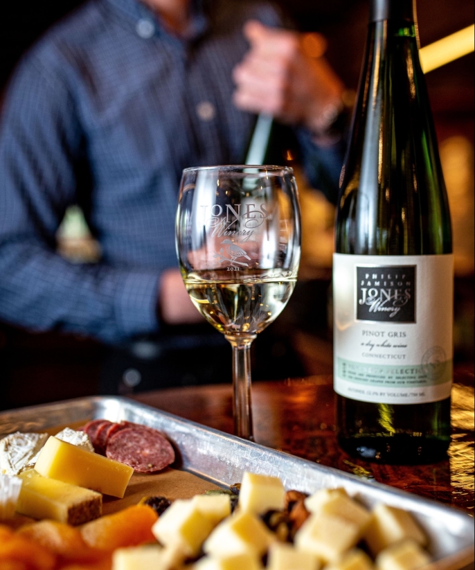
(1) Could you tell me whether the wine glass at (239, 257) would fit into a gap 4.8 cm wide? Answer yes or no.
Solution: no
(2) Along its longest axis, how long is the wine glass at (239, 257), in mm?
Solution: It's about 169 mm long.
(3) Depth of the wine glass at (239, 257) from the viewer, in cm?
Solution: 57.4 cm or so.
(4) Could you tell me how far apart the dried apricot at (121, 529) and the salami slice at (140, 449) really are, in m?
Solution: Just about 0.114 m.
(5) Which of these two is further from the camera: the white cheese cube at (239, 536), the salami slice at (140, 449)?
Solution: The salami slice is farther.
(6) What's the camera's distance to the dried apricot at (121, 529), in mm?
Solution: Estimated at 451 mm.
